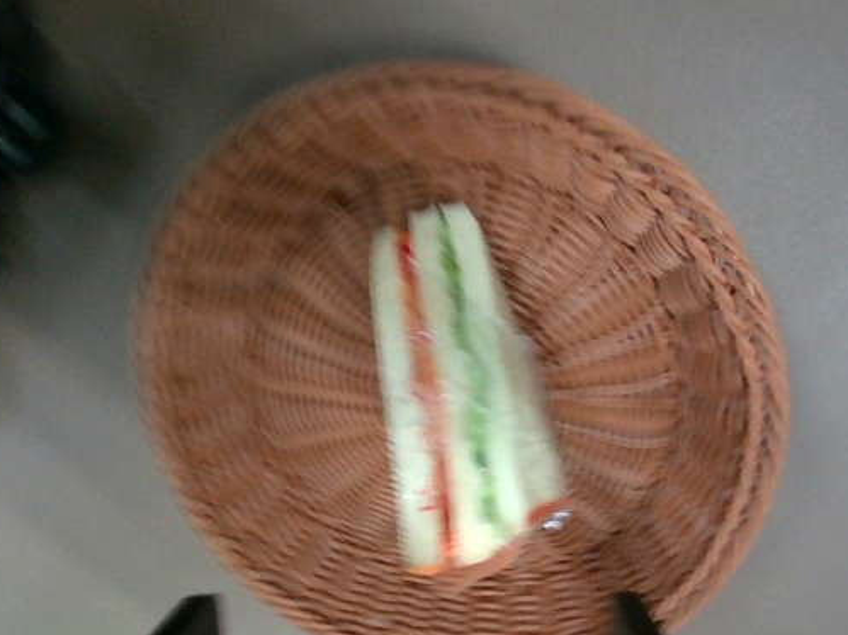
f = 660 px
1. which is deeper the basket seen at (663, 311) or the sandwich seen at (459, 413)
That's the basket.
